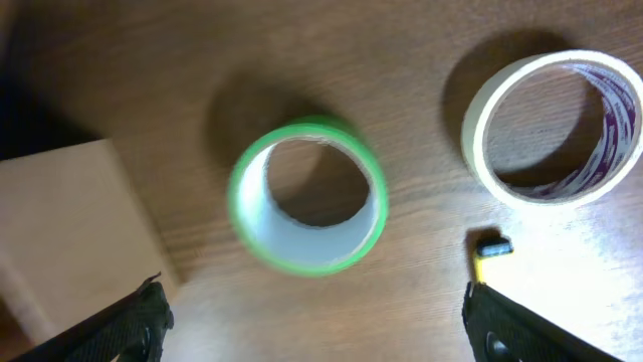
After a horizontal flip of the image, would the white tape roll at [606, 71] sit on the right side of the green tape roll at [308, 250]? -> No
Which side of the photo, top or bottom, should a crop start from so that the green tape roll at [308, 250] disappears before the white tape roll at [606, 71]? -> Bottom
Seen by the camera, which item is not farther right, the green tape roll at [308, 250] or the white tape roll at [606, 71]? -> The green tape roll
